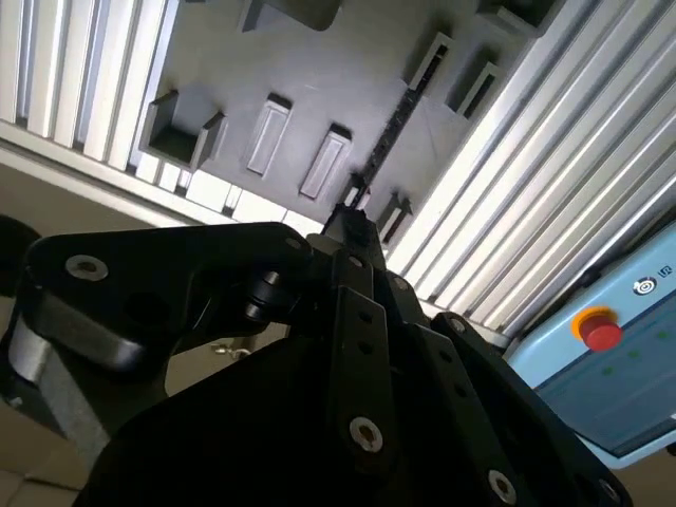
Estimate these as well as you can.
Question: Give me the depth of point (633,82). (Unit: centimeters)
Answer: 28.3 centimeters

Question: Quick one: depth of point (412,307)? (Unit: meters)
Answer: 0.115 meters

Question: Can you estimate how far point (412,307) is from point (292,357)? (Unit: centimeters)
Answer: 4.4 centimeters

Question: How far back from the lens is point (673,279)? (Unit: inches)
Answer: 12.9 inches

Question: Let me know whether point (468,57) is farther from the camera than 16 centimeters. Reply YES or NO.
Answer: YES

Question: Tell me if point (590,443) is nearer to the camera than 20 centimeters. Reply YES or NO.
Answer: NO

